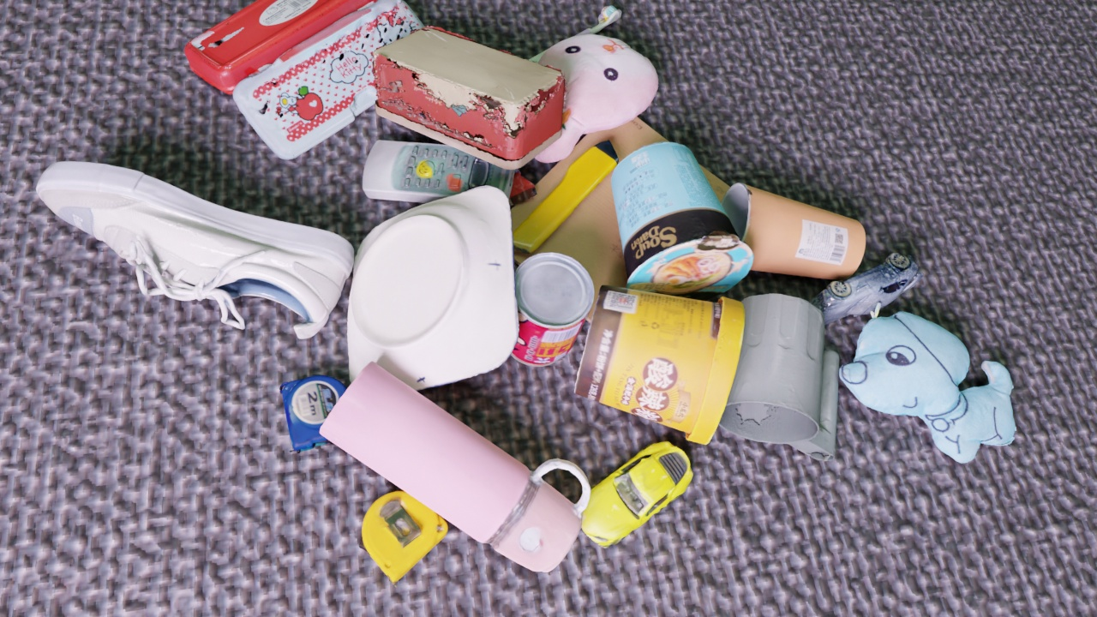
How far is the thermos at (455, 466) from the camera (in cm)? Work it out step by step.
Opposite edges: (333, 406), (579, 531)
True size across the line of sight ≈ 20.4 cm
Size in the image = √((579 − 333)² + (531 − 406)²) = 276 px
Focal length ≈ 790 px
Depth = focal length × true size ÷ size in the image = 790 × 20.4 ÷ 276 = 58.4 cm
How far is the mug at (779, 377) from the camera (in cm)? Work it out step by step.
Opposite edges: (779, 293), (779, 444)
True size across the line of sight ≈ 12.8 cm
Size in the image = 444 − 293 = 151 px
Depth = focal length × true size ÷ size in the image = 790 × 12.8 ÷ 151 = 67.0 cm
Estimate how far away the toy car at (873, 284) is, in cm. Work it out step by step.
Opposite edges: (823, 314), (919, 268)
True size across the line of sight ≈ 9.8 cm
Size in the image = √((919 − 823)² + (314 − 268)²) = 106 px
Depth = focal length × true size ÷ size in the image = 790 × 9.8 ÷ 106 = 73.0 cm
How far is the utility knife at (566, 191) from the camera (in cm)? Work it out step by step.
Opposite edges: (612, 145), (515, 247)
True size across the line of sight ≈ 13.0 cm
Size in the image = √((612 − 515)² + (247 − 145)²) = 141 px
Depth = focal length × true size ÷ size in the image = 790 × 13.0 ÷ 141 = 72.8 cm
